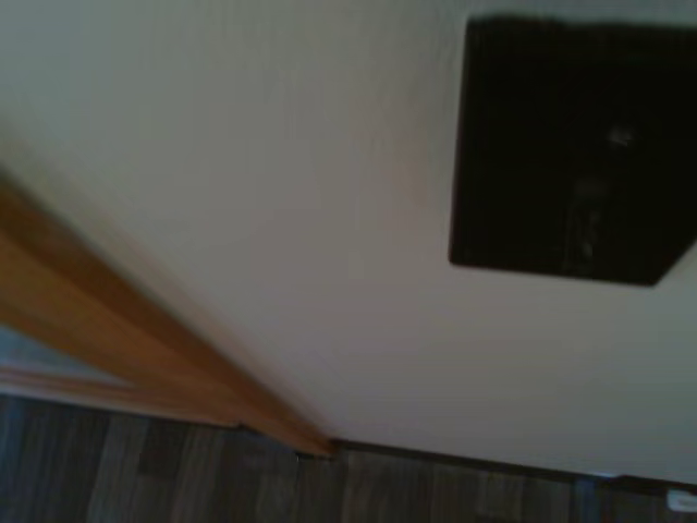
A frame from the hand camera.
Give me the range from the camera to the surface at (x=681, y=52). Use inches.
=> 4.7
